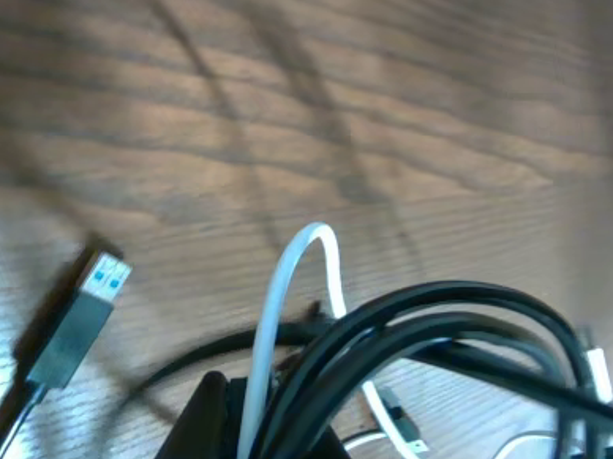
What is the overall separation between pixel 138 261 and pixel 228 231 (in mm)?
35

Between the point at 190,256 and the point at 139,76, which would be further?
the point at 190,256

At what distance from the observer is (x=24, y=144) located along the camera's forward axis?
0.125 m

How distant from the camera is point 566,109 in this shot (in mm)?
350

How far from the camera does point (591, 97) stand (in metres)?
0.375

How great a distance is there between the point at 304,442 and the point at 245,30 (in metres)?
0.137

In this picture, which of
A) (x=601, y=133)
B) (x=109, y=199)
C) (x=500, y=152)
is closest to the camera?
(x=109, y=199)

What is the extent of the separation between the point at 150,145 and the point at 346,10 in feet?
0.317

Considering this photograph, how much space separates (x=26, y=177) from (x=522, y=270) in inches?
12.23

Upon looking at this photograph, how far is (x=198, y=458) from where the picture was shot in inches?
2.46

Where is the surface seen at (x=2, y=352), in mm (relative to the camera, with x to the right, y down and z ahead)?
(-83, 34, 132)

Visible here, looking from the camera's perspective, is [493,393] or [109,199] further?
[493,393]

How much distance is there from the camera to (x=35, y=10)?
0.121 m

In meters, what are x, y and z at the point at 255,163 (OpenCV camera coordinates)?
(-0.019, -0.023, 0.180)

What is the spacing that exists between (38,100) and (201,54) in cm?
5.2

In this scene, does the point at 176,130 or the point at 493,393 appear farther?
the point at 493,393

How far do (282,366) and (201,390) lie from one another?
131 mm

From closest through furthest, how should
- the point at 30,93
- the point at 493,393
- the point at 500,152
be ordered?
the point at 30,93, the point at 500,152, the point at 493,393

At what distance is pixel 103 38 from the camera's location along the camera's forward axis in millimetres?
134

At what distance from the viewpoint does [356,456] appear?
26.1cm

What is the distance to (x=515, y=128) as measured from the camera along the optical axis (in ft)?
1.009

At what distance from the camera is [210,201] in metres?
0.170

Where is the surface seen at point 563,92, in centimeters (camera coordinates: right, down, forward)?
(16.2, -8.8, 34.1)
